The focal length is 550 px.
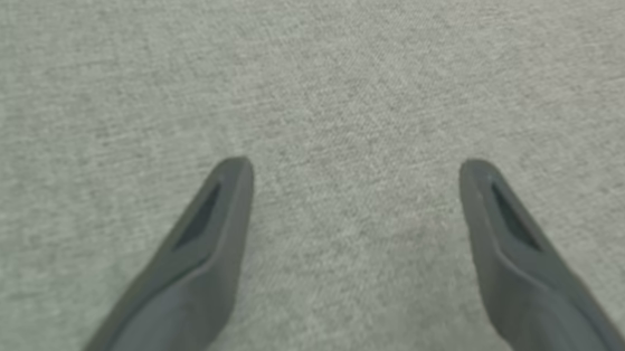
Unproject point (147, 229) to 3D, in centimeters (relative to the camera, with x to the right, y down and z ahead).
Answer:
(-3.2, 1.0, 11.2)

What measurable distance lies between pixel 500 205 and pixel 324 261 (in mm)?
37

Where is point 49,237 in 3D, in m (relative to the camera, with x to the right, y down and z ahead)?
(-0.049, 0.011, 0.110)

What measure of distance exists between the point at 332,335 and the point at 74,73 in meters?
0.092

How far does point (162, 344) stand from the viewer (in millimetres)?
70

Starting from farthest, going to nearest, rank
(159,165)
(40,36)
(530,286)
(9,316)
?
(40,36), (159,165), (9,316), (530,286)

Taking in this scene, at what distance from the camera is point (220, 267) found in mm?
82

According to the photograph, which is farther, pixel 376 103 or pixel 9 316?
pixel 376 103

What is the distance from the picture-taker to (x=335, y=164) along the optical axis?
12.5cm

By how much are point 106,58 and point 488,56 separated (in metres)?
0.105

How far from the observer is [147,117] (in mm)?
132

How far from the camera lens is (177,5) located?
164mm

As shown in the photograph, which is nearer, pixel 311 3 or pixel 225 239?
pixel 225 239

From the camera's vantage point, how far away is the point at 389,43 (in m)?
0.156

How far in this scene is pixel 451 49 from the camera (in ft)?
0.514

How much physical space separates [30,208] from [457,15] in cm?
12.9

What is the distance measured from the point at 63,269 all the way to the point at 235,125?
4.7cm

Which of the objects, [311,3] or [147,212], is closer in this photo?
[147,212]

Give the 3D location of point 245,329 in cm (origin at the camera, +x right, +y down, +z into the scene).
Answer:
(-1.1, 2.7, 10.0)

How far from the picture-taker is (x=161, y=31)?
154 mm

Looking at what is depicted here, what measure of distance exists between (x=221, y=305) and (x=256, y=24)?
0.098 meters

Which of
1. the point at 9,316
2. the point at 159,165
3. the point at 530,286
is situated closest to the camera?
the point at 530,286

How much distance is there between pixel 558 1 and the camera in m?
0.179
